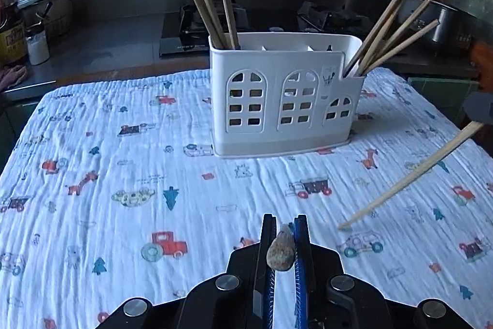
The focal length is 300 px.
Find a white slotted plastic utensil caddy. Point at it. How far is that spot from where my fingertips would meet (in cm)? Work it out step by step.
Where the fingertips would meet: pixel (285, 226), depth ~ 13.1 cm
White slotted plastic utensil caddy: pixel (281, 94), depth ~ 33.6 cm
Ahead = object depth - fingertip depth = 33.6 - 13.1 = 20.5 cm
Right of the fingertips ~ -0.5 cm
Down from the fingertips ~ -9.6 cm
Distance = sqrt(ahead**2 + right**2 + down**2) = sqrt(20.5**2 + (-0.5)**2 + (-9.6)**2) = 22.6 cm
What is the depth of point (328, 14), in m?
0.904
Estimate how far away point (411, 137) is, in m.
0.470
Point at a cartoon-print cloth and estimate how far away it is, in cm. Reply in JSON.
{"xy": [114, 201], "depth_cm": 29.0}
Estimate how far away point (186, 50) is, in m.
0.678
